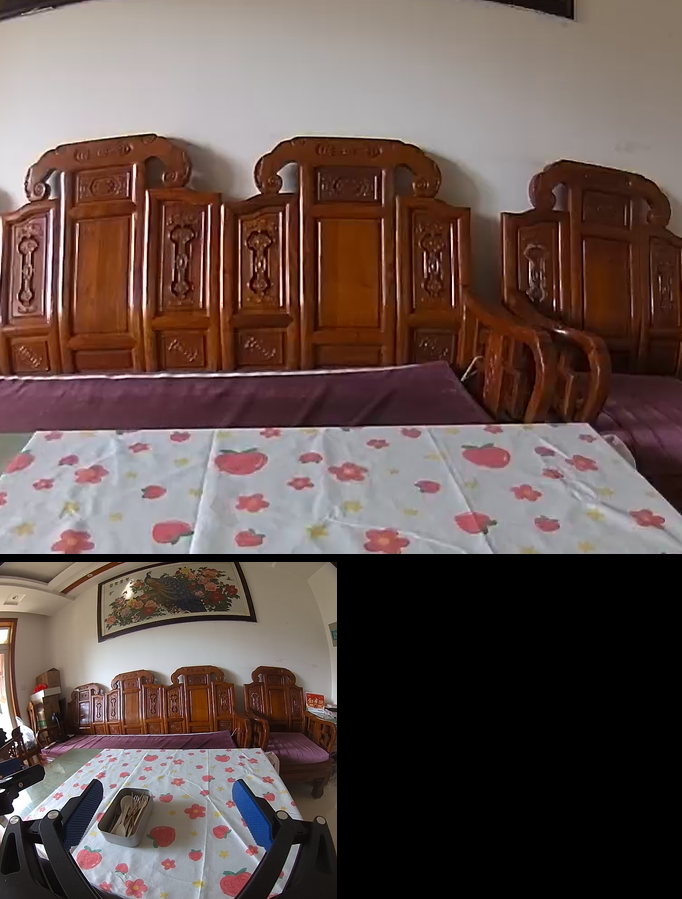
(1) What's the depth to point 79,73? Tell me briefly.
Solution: Looking through the camera, point 79,73 is about 1.49 meters away.
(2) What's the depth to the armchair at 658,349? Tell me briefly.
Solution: Looking through the camera, the armchair at 658,349 is about 1.60 meters away.
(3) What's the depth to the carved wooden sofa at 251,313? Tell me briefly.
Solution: Looking through the camera, the carved wooden sofa at 251,313 is about 1.52 meters away.
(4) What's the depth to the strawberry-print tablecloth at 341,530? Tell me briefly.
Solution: Looking through the camera, the strawberry-print tablecloth at 341,530 is about 0.62 meters away.
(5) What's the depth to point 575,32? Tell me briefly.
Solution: Looking through the camera, point 575,32 is about 1.58 meters away.
